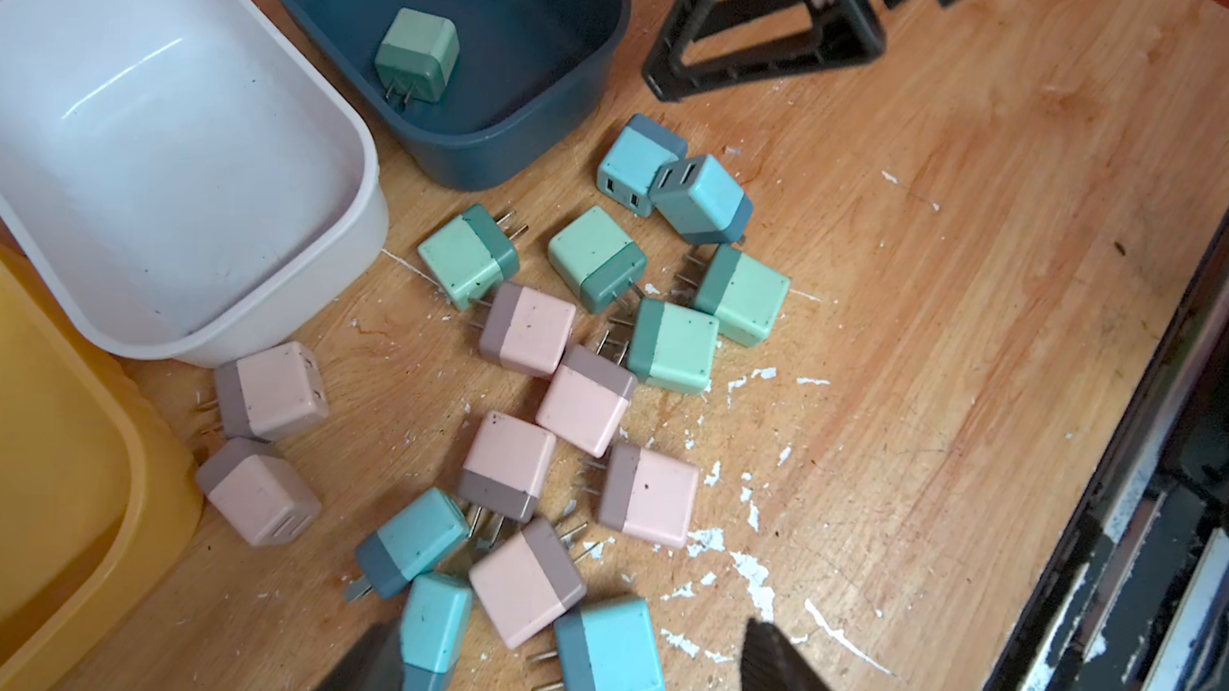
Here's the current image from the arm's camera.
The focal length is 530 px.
The width across the mint green plug at pixel [743, 291] works out to 4.6 cm.
The mint green plug at pixel [743, 291] has a depth from the camera of 29.7 cm.
